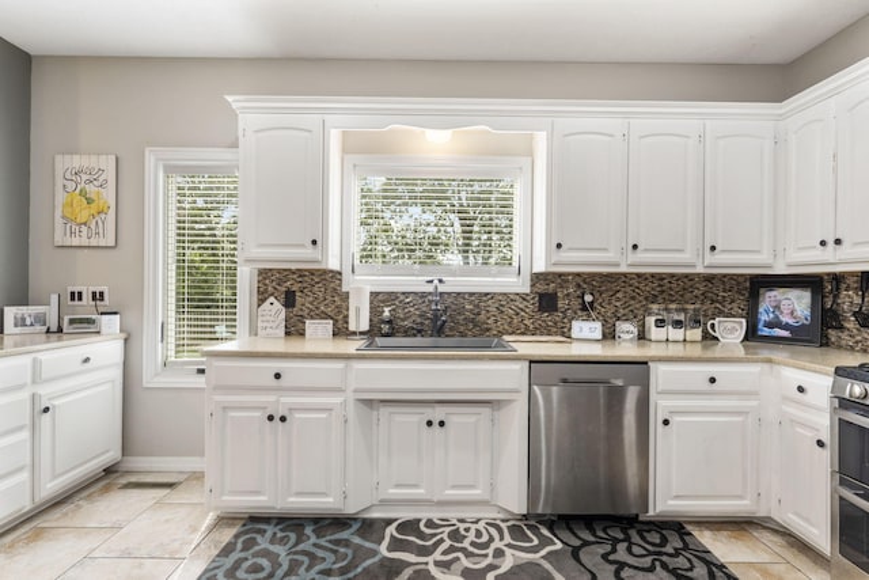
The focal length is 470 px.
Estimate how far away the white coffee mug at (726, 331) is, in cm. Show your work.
Edges: (706, 328), (746, 330)
Real size ≈ 23.7 cm
Size in the image = √((746 - 706)² + (330 - 328)²) = 40 px
Depth = focal length · real size / size in the image = 470 · 23.7 / 40 = 278.5 cm
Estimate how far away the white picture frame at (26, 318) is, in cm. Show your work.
Edges: (2, 320), (49, 320)
Real size ≈ 27.2 cm
Size in the image = 49 - 2 = 47 px
Depth = focal length · real size / size in the image = 470 · 27.2 / 47 = 272.0 cm
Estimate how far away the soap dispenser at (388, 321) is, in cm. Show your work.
Edges: (387, 306), (387, 336)
Real size ≈ 18.4 cm
Size in the image = 336 - 306 = 30 px
Depth = focal length · real size / size in the image = 470 · 18.4 / 30 = 288.3 cm
